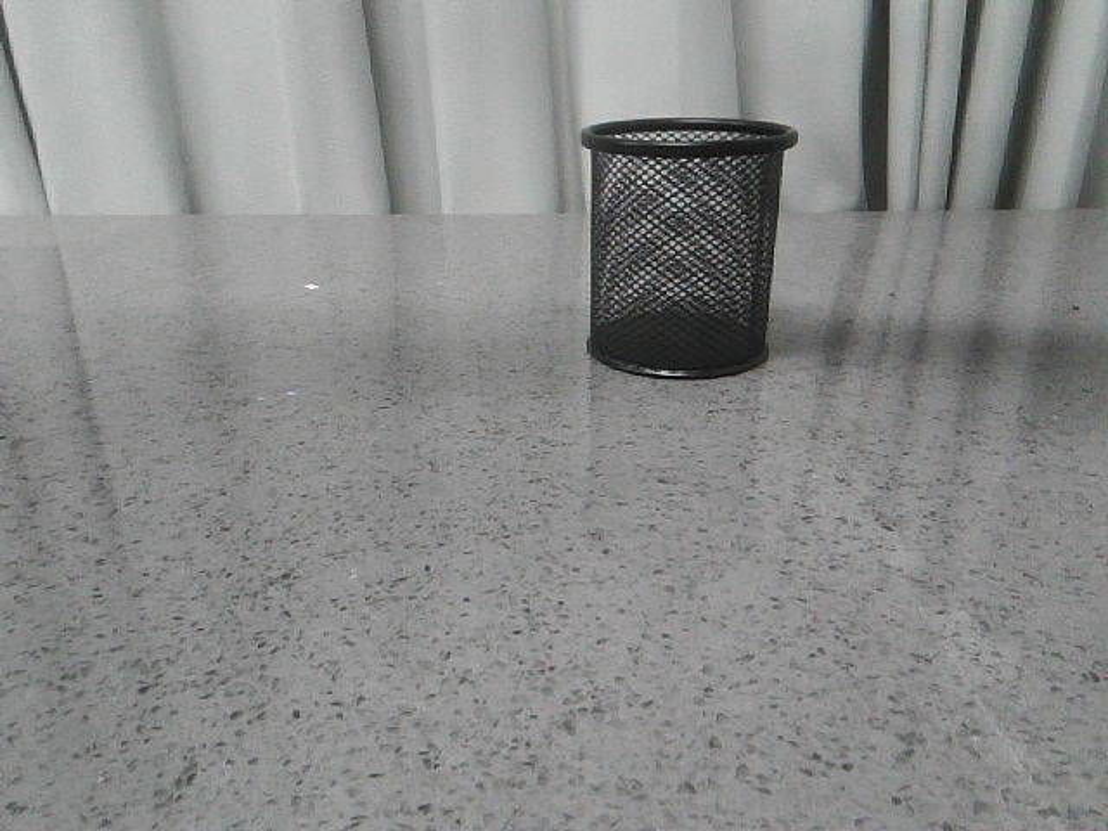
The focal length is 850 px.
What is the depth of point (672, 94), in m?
0.635
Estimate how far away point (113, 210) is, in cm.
67.0
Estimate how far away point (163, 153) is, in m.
0.658
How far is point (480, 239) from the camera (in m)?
0.683
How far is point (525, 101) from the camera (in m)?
0.648
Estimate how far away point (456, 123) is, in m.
0.648
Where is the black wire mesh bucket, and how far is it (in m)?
(684, 217), 0.332 m
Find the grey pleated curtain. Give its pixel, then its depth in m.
(109, 108), 0.641 m
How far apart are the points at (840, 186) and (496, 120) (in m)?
0.290
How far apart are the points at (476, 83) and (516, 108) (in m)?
0.034
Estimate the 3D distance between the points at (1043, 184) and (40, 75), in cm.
77.5
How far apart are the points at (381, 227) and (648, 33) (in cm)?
25.1
